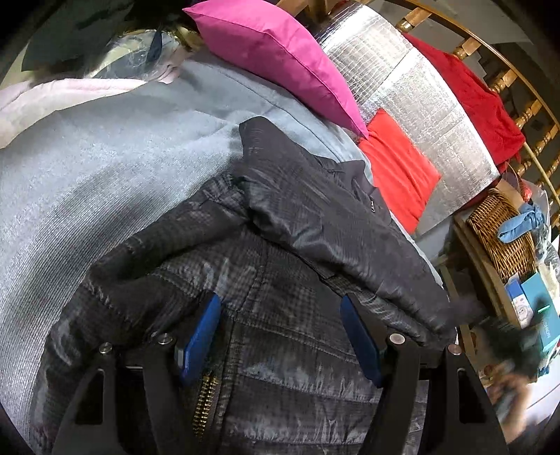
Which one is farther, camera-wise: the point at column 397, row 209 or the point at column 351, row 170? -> The point at column 397, row 209 is farther.
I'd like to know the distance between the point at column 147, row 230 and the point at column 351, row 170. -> Around 0.382 m, point to point.
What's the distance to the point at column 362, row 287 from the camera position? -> It's roughly 0.199 m from the lens.
